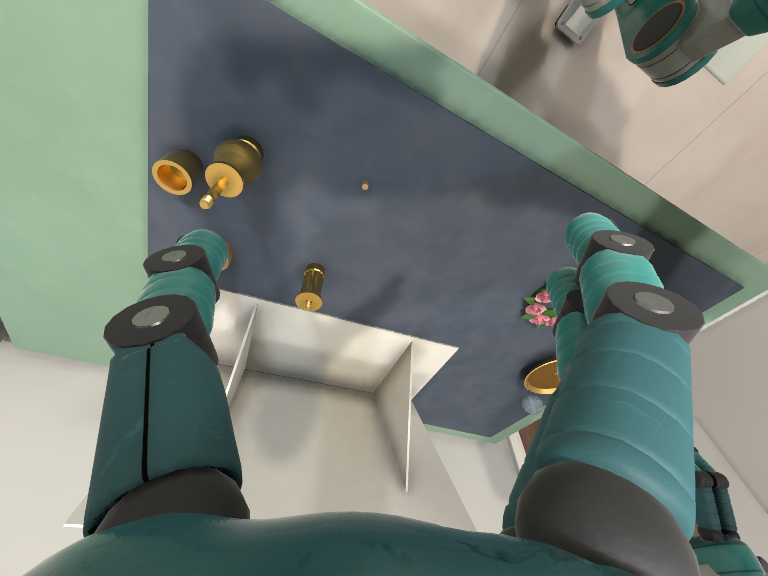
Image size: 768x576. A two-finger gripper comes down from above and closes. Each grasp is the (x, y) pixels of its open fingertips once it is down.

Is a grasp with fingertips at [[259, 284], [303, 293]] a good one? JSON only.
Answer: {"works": false, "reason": "finger_hits_object"}

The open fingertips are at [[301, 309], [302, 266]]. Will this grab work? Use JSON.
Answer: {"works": true}

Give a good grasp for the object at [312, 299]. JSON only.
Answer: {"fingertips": [[289, 286], [332, 295]]}

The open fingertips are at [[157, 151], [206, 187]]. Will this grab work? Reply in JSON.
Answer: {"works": true}

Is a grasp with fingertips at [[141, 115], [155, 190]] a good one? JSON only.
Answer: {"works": false, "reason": "slips"}

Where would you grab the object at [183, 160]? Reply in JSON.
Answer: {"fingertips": [[158, 142], [209, 188]]}

